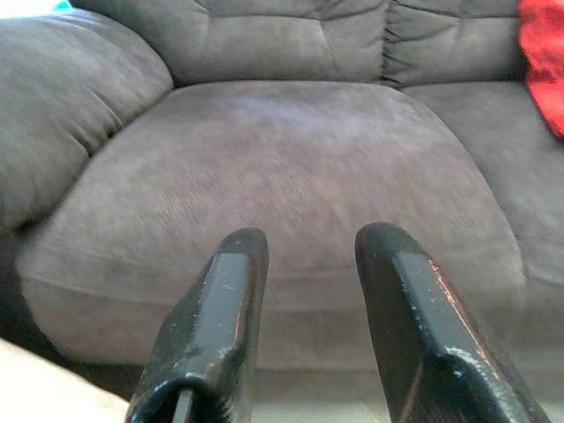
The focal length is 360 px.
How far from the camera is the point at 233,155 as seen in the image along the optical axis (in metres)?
0.403

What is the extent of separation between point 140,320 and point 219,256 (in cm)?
32.9

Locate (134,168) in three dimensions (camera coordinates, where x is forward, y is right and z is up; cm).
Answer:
(39.5, -16.4, 4.0)

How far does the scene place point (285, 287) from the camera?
34.8 cm

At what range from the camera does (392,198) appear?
0.371 metres

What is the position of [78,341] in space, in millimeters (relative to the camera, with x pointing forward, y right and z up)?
(374, -215, -146)

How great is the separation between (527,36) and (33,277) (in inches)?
32.59

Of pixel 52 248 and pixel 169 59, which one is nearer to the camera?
pixel 52 248

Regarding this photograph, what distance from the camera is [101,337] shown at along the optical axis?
1.211 ft

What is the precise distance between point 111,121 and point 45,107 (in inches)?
4.17

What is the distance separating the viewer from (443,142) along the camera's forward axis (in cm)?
45.6

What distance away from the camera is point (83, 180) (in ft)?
1.267

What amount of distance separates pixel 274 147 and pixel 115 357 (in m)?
0.296

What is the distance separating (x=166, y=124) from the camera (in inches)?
18.75

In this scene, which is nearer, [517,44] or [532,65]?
[532,65]

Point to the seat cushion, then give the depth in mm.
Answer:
(292, 167), 389 mm

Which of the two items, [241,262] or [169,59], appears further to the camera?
[169,59]

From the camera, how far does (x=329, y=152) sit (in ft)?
1.341
